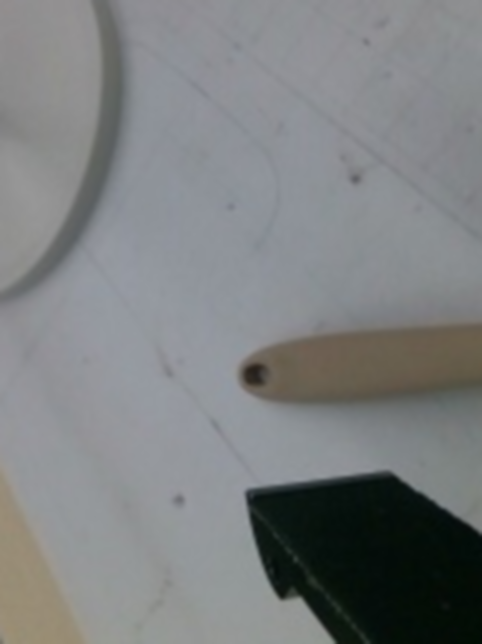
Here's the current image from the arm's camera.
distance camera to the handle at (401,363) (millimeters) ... 203
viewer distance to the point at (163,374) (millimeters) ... 292
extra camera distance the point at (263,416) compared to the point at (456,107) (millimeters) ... 49
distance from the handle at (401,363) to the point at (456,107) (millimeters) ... 89
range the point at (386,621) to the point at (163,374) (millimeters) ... 231
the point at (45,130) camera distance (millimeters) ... 326
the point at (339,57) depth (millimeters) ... 237
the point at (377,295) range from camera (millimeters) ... 229
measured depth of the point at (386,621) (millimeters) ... 66
